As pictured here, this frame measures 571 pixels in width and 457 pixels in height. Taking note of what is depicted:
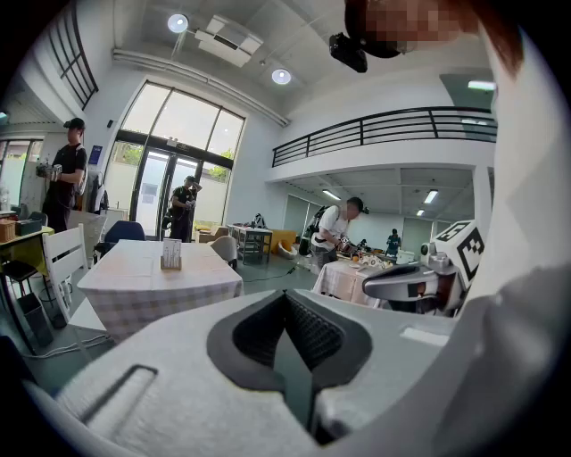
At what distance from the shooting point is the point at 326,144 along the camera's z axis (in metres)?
3.273

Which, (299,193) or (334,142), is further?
(299,193)

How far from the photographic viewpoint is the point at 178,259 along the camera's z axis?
563 mm

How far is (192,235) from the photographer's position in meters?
3.503

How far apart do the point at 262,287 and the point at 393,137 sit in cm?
392.1

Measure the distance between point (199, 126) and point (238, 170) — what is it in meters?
1.898

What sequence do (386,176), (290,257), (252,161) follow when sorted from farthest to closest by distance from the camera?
1. (290,257)
2. (252,161)
3. (386,176)

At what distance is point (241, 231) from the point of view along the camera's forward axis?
117.66 inches

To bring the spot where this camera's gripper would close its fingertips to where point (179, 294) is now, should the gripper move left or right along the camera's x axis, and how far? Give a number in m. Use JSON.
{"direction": "left", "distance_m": 0.418}

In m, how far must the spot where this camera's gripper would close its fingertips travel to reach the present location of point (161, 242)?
1.188

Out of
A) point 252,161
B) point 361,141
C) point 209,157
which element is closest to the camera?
point 361,141

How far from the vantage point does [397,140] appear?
2.017m

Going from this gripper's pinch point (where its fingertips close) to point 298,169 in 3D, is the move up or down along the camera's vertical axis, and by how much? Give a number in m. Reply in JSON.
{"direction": "up", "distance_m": 1.621}

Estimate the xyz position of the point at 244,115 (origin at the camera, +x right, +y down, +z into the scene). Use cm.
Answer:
(-142.3, -379.8, 381.3)

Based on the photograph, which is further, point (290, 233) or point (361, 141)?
point (290, 233)

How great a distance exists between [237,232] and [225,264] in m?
2.632

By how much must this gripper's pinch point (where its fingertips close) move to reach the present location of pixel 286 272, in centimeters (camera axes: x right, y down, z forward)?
(3.3, 110.9, 306.8)

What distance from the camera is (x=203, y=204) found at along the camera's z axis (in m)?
3.673

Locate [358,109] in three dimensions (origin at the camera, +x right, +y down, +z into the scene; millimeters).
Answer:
(1860, -2954, 2555)

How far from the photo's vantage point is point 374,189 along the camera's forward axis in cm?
381.4

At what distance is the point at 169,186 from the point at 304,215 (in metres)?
5.320

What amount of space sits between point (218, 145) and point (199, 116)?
1.150 meters

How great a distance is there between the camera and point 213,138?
137.61 inches

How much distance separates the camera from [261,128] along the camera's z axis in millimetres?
4180

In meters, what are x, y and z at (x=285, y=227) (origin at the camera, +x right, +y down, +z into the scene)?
(0.032, 0.086, 5.603)

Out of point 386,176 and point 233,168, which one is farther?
point 233,168

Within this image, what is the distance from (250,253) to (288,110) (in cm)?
529.0
